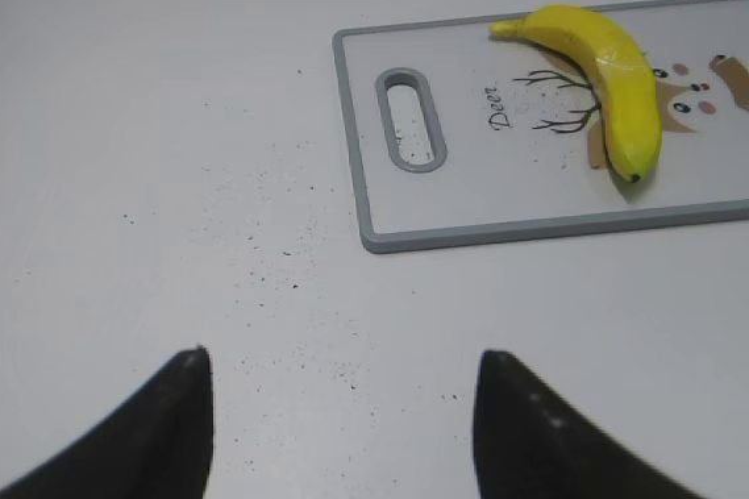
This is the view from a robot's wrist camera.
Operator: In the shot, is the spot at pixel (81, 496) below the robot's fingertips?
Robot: yes
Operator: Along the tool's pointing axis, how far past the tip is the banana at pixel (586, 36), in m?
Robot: 0.388
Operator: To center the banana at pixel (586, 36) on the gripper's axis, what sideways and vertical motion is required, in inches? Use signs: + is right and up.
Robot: [7.1, 1.4]
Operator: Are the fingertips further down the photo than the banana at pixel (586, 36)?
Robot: yes
